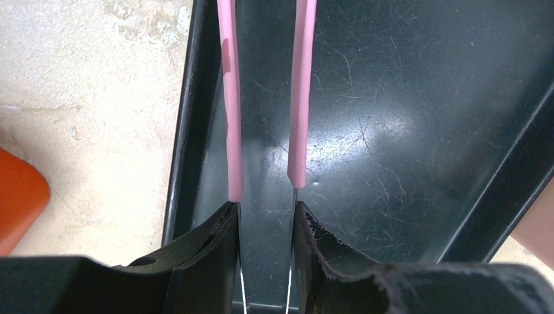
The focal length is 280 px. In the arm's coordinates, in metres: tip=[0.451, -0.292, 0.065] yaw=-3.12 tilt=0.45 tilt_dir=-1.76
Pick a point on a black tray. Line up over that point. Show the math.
Black tray: pixel (432, 140)
Where the gripper would land: (262, 172)
Gap right in the picture ≈ 0.117 m
Gap up in the picture ≈ 0.019 m
Picture right, in the arm's axes = (cos(yaw), sin(yaw)) = (cos(-3.12), sin(-3.12)) = (-1.000, -0.022)
Picture up, in the arm's axes = (-sin(yaw), cos(yaw)) = (0.022, -1.000)
Move = gap right × picture right + gap up × picture up = 0.117 × (-1.000, -0.022) + 0.019 × (0.022, -1.000) = (-0.117, -0.022) m
New position = tip + move = (0.451, -0.292) + (-0.117, -0.022) = (0.334, -0.314) m
Length of the move = √((-0.117)² + (-0.022)²) = 0.119 m
Already lined up (within 0.02 m)? 0.119 ≥ 0.02, so no
